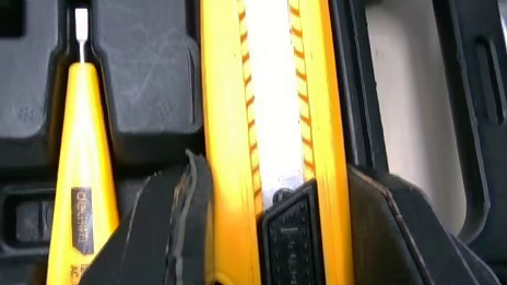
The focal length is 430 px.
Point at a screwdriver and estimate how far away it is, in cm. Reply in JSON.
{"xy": [86, 217], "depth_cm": 9.2}
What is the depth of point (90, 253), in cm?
9.1
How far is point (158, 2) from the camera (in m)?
0.104
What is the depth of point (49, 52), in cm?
9.9
